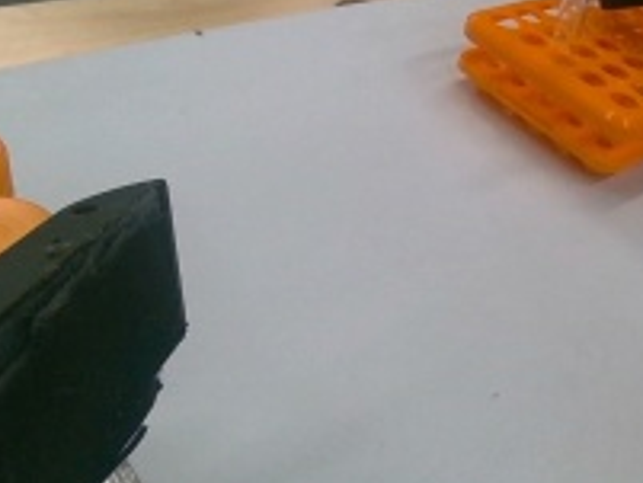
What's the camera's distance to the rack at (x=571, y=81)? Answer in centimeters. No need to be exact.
The rack at (x=571, y=81) sits about 35 centimeters away.
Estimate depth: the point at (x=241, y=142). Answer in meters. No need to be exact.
Looks like 0.36 meters.
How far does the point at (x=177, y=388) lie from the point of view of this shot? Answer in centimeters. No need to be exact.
That's 25 centimeters.
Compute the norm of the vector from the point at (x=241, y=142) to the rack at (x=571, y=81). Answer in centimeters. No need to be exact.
That's roughly 17 centimeters.
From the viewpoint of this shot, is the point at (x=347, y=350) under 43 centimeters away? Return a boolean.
true
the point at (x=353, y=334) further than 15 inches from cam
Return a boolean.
false
